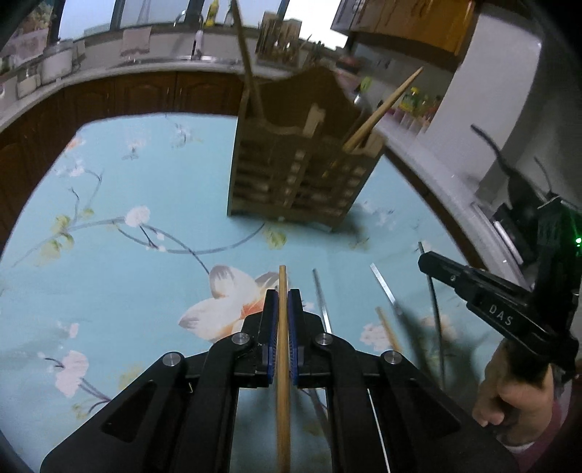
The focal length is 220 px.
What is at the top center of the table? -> It is a slatted wooden holder with long utensils sticking out of it.
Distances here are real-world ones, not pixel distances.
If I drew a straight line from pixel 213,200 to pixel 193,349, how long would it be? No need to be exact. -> 176 mm
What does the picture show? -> A robot gripper reaches over a light blue floral table with a wooden holder and several thin sticks, in what looks like a kitchen.
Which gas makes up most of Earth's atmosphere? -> Nitrogen
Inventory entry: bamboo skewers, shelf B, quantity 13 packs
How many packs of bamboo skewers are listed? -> 13 packs
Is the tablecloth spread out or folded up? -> Spread out flat
